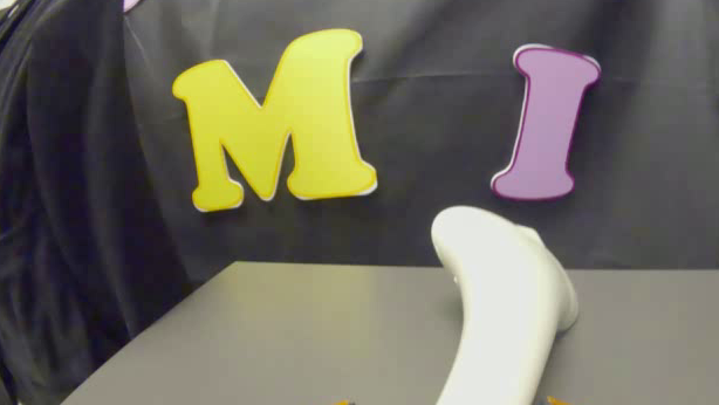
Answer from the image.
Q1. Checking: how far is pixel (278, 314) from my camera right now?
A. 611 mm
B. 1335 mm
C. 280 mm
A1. C. 280 mm

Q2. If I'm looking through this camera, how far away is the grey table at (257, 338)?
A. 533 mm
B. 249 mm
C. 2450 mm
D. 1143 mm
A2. B. 249 mm

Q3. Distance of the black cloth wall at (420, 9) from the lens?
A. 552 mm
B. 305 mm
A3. A. 552 mm

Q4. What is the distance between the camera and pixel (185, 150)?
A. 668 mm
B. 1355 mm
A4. A. 668 mm

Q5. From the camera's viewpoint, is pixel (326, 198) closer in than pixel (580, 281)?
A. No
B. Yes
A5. A. No

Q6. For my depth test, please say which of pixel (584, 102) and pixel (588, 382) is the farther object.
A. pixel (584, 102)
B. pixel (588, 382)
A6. A. pixel (584, 102)

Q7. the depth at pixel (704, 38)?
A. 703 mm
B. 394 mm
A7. B. 394 mm

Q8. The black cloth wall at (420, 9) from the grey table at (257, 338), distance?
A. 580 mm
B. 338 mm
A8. A. 580 mm

